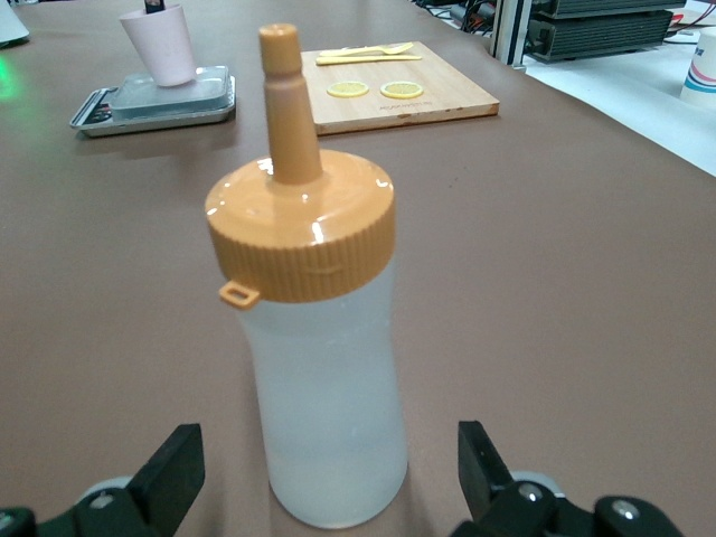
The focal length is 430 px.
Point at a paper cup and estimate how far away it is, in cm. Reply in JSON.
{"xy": [158, 34], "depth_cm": 51.5}
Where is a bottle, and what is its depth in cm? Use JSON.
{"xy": [302, 218], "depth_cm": 10.7}
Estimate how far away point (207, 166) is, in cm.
47.9
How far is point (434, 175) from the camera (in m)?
0.45
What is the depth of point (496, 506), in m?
0.10
